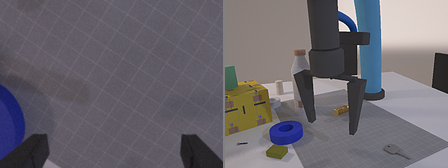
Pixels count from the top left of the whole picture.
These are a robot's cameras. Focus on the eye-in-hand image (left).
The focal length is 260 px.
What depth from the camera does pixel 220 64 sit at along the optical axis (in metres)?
0.181

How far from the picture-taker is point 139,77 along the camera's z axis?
0.624 ft

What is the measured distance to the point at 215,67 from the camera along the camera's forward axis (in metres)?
0.182

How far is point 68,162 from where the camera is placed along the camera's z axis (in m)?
0.212

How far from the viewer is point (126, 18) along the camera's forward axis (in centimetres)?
18.3
